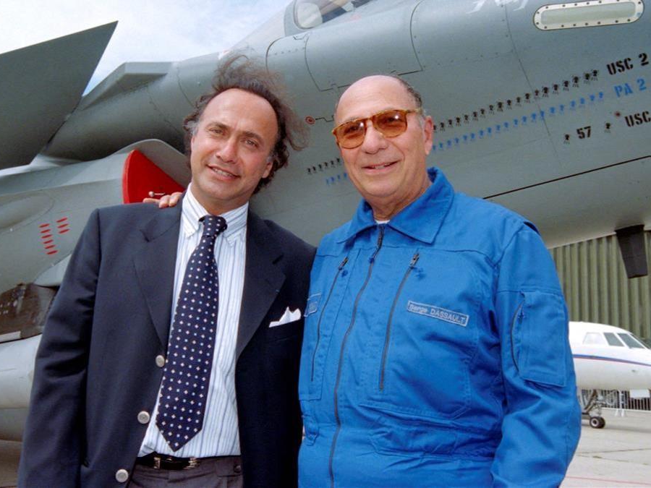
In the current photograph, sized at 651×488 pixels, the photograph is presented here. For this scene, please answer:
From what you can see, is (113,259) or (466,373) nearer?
(466,373)

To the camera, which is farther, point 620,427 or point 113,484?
point 620,427

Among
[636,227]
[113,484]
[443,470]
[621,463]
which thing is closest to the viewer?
[443,470]

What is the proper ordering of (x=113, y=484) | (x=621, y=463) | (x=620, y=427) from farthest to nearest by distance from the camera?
(x=620, y=427) > (x=621, y=463) > (x=113, y=484)

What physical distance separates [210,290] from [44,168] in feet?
15.0

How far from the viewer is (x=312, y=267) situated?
233cm

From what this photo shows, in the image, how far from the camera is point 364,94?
1.99 metres

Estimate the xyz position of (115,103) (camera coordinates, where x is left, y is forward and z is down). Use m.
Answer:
(1.92, 5.76, -1.28)

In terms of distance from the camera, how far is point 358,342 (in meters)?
1.75

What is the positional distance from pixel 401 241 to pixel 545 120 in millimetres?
2456

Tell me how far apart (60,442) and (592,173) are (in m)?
3.34

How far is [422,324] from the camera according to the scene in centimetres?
168

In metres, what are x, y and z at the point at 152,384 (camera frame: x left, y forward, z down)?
(0.55, 2.02, 0.45)

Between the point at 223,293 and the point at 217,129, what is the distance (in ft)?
1.95

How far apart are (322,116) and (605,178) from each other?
6.51 feet

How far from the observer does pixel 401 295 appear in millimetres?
1739

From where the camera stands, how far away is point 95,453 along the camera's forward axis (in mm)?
1950

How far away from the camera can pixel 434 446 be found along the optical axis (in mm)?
1610

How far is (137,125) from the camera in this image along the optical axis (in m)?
5.65

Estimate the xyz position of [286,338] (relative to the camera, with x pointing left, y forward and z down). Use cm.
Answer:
(14, 226, 34)

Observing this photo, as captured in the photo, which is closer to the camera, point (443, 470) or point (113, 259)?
point (443, 470)

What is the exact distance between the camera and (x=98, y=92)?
5851 mm

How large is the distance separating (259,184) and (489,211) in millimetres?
1270
